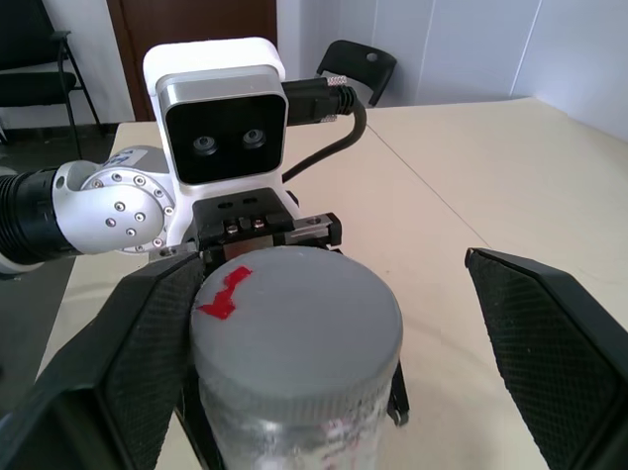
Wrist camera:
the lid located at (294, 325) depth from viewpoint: 0.082 m
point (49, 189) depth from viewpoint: 0.211 m
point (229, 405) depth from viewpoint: 0.075 m
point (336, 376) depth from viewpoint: 0.073 m
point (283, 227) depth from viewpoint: 0.148 m
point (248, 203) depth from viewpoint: 0.159 m
